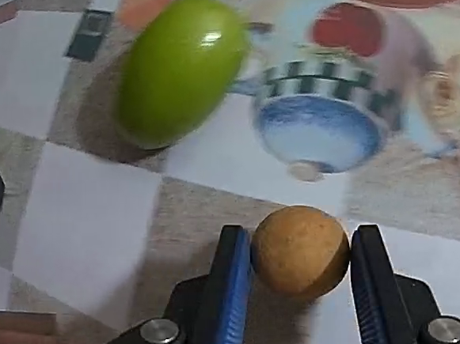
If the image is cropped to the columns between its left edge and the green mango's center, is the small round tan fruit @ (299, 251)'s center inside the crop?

no

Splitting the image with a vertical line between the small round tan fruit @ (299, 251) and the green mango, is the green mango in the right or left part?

left

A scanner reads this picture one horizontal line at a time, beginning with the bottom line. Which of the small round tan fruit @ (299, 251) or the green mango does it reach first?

the small round tan fruit

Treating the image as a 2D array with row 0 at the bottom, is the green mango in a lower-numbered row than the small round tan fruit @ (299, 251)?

no

